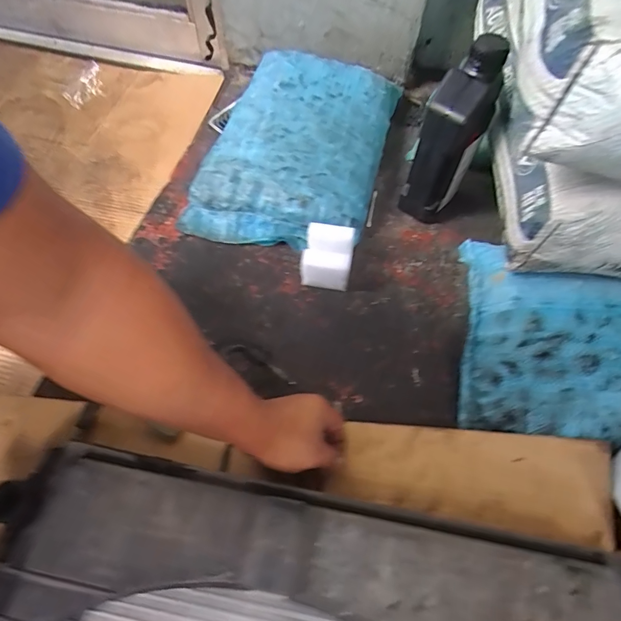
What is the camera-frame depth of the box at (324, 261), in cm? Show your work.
Edges: (332, 225), (321, 288)
Actual size across the view ≈ 9.0 cm
Size in pixels = √((332 − 321)² + (288 − 225)²) = 64 px
Focal length ≈ 400 px
Depth = focal length × actual size ÷ size in pixels = 400 × 9.0 ÷ 64 = 56.2 cm
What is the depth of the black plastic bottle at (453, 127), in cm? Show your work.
Edges: (497, 34), (408, 214)
Actual size across the view ≈ 28.2 cm
Size in pixels = √((497 − 408)² + (214 − 34)²) = 201 px
Depth = focal length × actual size ÷ size in pixels = 400 × 28.2 ÷ 201 = 56.1 cm
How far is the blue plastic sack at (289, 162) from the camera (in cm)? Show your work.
Edges: (313, 54), (259, 245)
Actual size across the view ≈ 33.0 cm
Size in pixels = √((313 − 259)² + (245 − 54)²) = 198 px
Depth = focal length × actual size ÷ size in pixels = 400 × 33.0 ÷ 198 = 66.7 cm
